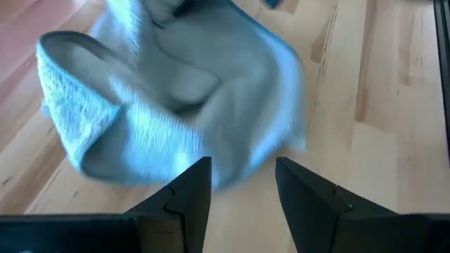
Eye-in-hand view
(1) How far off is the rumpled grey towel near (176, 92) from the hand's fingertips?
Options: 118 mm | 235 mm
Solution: 118 mm
